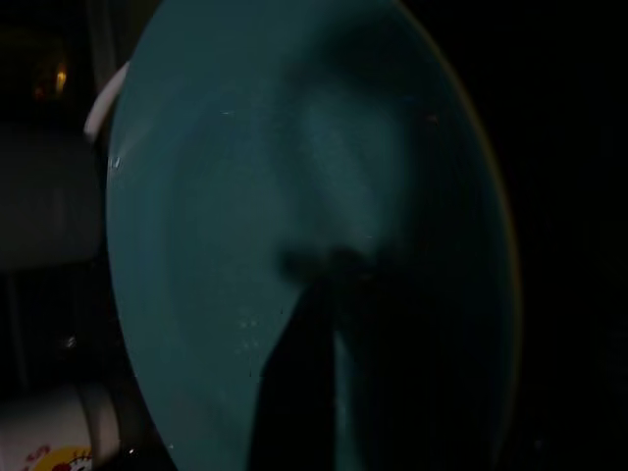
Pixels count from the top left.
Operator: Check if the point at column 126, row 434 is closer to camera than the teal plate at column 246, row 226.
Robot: nope
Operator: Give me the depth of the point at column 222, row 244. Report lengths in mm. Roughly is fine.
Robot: It's roughly 155 mm from the lens.
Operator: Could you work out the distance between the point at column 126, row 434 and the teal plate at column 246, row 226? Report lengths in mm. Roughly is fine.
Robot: Roughly 310 mm.
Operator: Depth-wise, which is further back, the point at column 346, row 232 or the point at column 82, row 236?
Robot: The point at column 82, row 236, by depth.
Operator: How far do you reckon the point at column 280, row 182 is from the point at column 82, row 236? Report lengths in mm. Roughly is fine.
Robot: The distance is about 261 mm.
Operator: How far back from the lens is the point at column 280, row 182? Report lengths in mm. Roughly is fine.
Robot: Close to 127 mm.
